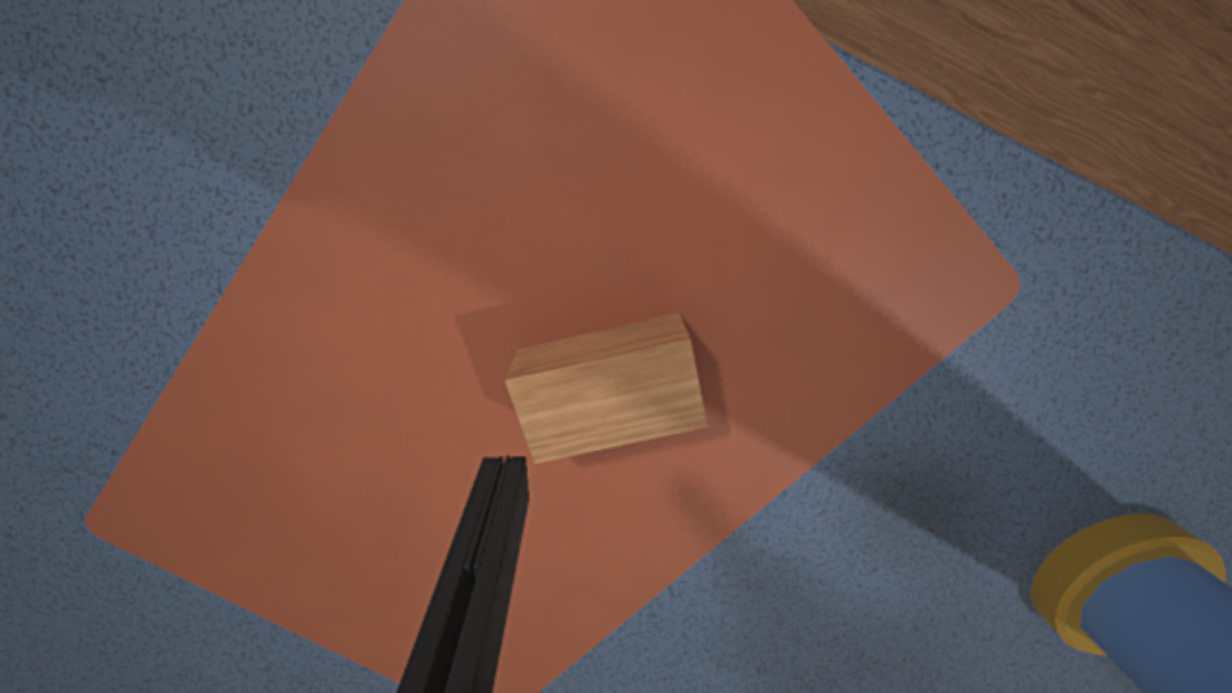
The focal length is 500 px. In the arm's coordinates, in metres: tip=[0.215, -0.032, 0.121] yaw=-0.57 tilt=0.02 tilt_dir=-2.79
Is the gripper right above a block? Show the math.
Block: pixel (607, 387)
Going straight down, the gripper lands at: (549, 327)
Error right in the image ≈ 0.026 m
Error up in the image ≈ -0.014 m
Image right, in the arm's axes = (cos(yaw), sin(yaw)) = (cos(-0.57), sin(-0.57)) = (0.842, -0.540)
Image up, in the arm's axes = (-sin(yaw), cos(yaw)) = (0.540, 0.842)
Move = error right × image right + error up × image up = 0.026 × (0.842, -0.540) + (-0.014) × (0.540, 0.842) = (0.014, -0.026) m
Target = tip + move = (0.215, -0.032) + (0.014, -0.026) = (0.229, -0.058) m
Distance to move = √(0.014² + (-0.026)²) = 0.030 m
Lined up (within 0.02 m)? 0.030 ≥ 0.02, so no
